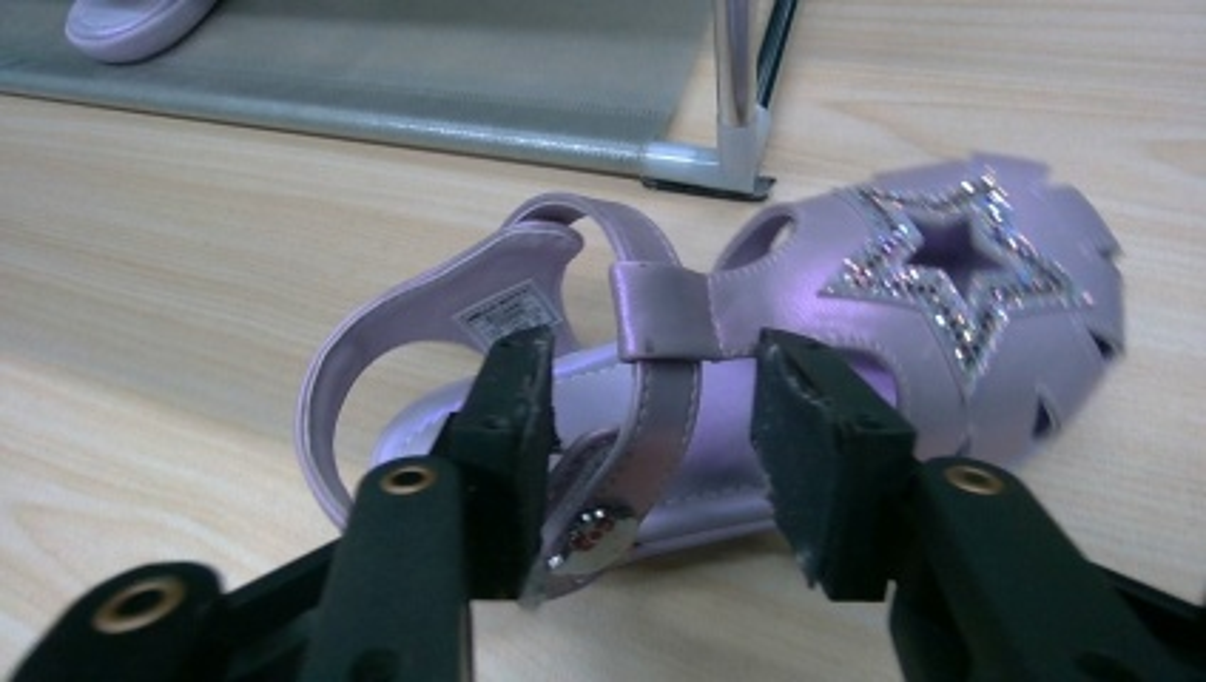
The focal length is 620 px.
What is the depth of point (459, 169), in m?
0.214
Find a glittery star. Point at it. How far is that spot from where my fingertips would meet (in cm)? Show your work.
Where the fingertips would meet: at (650, 376), depth ≈ 11.2 cm
Glittery star: at (948, 262), depth ≈ 11.7 cm
Ahead = object depth − fingertip depth = 11.7 − 11.2 = 0.5 cm
Right of the fingertips ≈ 5.7 cm
Down from the fingertips ≈ -2.1 cm
Distance = √(ahead² + right² + down²) = √(0.5² + 5.7² + (-2.1)²) = 6.1 cm
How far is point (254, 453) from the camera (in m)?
0.178
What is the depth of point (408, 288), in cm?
11.2
